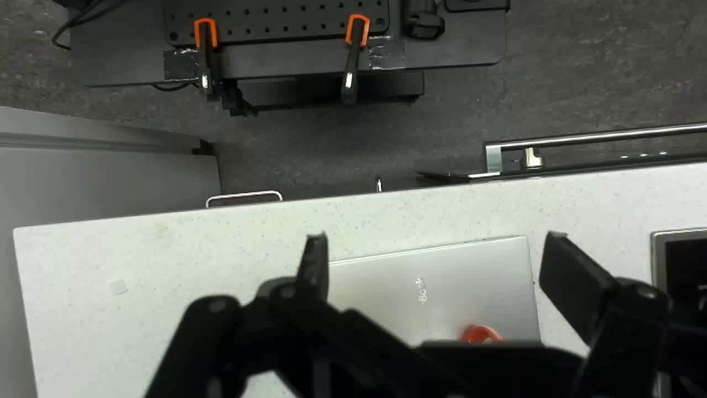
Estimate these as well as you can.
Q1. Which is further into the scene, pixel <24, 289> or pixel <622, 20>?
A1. Pixel <622, 20>.

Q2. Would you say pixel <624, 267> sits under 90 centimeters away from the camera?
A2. Yes.

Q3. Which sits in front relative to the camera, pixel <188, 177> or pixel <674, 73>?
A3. Pixel <188, 177>.

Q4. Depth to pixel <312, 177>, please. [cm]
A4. 136.3 centimeters.

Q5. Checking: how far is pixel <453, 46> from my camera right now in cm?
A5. 52.1 centimeters.

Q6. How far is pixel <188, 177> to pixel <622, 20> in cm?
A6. 142.5 centimeters.

